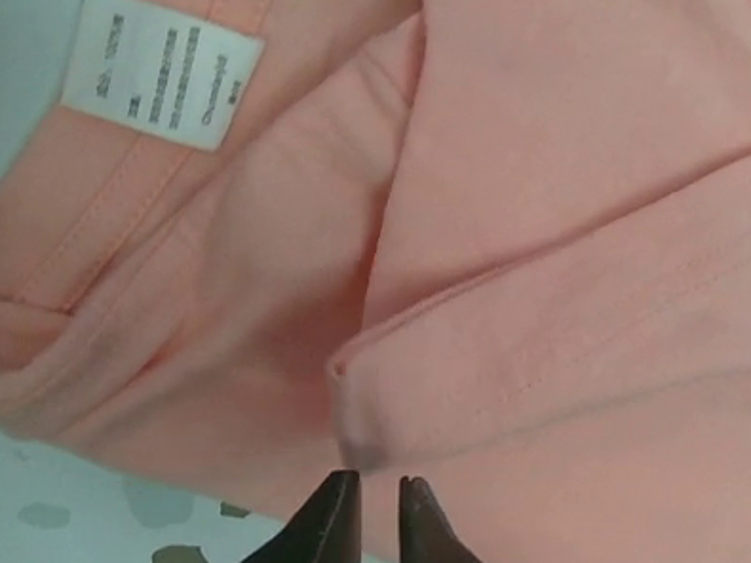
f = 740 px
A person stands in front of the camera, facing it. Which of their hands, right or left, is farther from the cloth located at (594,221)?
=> right
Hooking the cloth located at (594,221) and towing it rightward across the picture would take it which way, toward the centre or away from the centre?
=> away from the centre
